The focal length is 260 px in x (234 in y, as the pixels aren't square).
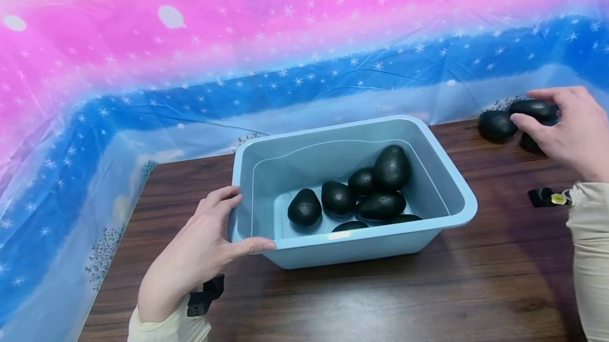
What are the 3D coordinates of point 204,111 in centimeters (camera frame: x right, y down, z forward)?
(-22.9, -15.1, 59.7)

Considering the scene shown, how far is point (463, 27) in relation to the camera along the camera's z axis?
514mm

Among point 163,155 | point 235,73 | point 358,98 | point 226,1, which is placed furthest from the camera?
point 163,155

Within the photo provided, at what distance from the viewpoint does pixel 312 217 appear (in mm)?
493

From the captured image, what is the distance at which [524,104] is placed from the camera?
629 mm

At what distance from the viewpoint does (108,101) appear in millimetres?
577

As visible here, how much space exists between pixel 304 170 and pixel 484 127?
1.458 ft

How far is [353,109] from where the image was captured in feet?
2.092

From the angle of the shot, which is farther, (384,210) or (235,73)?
(235,73)

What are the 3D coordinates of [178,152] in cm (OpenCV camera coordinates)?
(-33.0, -5.3, 68.1)

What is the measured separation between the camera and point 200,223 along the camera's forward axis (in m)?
0.286

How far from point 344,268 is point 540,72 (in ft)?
2.090

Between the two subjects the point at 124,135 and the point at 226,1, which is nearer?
the point at 226,1

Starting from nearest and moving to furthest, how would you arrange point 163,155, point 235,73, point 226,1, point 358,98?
point 226,1 < point 235,73 < point 358,98 < point 163,155

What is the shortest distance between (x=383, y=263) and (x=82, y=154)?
62.4cm

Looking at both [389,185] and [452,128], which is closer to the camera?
[389,185]

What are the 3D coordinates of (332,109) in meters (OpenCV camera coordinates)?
(0.066, -0.165, 0.633)

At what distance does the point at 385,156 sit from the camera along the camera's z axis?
18.79 inches

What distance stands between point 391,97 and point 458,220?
39.0 cm

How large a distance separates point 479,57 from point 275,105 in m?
0.444

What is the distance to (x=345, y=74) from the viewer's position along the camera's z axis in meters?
0.572

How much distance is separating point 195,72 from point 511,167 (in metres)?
0.689

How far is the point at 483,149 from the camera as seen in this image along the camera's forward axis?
23.84 inches
